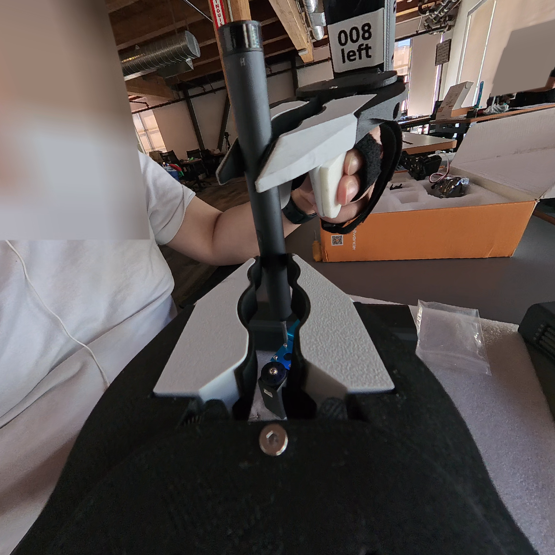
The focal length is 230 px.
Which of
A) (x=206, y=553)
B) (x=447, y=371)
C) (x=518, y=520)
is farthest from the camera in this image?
(x=447, y=371)

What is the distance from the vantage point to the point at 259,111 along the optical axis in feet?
0.33

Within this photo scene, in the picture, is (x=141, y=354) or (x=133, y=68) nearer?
(x=141, y=354)

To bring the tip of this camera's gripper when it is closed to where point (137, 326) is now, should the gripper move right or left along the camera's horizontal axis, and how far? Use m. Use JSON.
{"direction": "left", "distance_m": 0.184}

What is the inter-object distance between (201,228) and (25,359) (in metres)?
0.26

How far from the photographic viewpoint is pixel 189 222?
396 mm

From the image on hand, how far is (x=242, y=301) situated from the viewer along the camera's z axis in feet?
0.32

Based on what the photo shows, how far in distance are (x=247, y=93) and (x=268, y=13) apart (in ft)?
21.40

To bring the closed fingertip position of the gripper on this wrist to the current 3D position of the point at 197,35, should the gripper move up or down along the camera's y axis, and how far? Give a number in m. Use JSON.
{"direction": "up", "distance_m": 5.023}

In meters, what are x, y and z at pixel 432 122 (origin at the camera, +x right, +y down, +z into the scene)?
(2.046, -2.053, 3.083)

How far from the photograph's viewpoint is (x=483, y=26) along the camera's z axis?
4958mm

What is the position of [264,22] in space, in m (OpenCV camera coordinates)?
(-0.252, -4.998, 4.562)

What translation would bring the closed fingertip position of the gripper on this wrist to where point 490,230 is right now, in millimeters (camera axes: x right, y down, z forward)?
(310, -55, 184)

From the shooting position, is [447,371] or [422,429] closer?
[422,429]

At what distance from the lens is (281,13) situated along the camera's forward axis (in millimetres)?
4068

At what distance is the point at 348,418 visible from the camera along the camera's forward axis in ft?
0.21

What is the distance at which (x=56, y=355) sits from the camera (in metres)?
0.24

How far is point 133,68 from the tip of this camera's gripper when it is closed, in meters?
6.67

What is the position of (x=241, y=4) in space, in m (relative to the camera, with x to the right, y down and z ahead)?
(-0.300, -2.293, 1.958)

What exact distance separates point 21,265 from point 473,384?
436 mm

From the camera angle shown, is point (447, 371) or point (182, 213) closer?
point (447, 371)

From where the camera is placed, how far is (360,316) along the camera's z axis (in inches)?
3.47

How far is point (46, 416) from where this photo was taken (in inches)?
8.83

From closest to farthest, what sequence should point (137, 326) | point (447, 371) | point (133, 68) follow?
point (447, 371) → point (137, 326) → point (133, 68)

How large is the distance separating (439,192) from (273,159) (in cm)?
50.4

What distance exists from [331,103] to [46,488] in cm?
38.8
